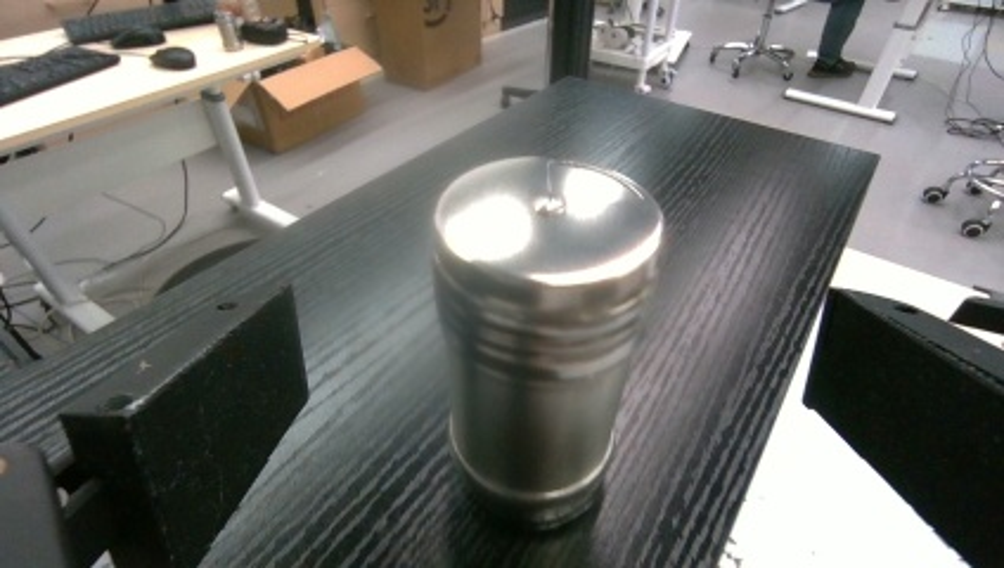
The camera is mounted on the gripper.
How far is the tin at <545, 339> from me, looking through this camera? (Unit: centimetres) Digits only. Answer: 8.4
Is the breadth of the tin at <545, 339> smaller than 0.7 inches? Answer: no
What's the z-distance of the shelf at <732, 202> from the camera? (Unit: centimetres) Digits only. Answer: 24.2
